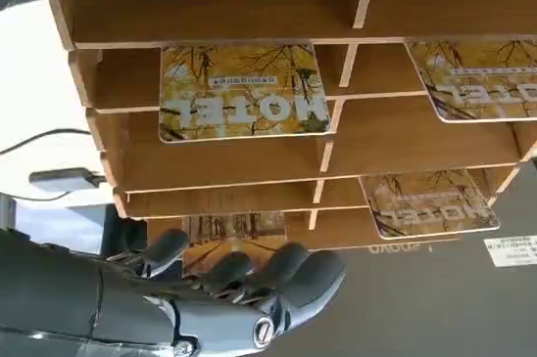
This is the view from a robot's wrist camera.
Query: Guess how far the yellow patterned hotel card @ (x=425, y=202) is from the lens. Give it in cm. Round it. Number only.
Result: 20
